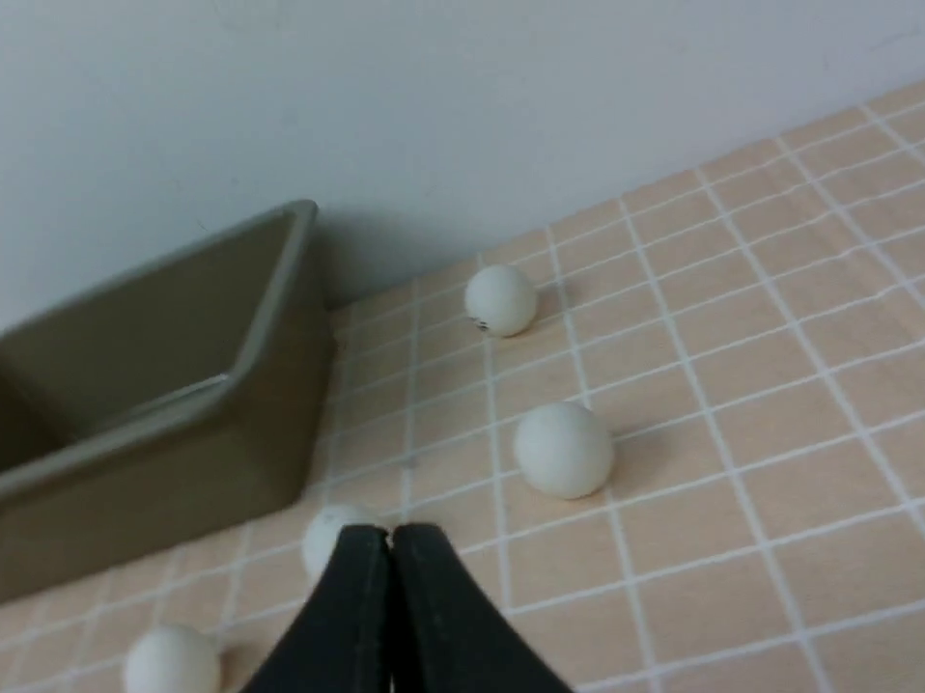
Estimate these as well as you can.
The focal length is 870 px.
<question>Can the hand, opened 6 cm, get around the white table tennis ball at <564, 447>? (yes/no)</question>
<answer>Yes</answer>
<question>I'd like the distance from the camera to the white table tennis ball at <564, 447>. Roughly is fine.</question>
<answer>35 cm</answer>
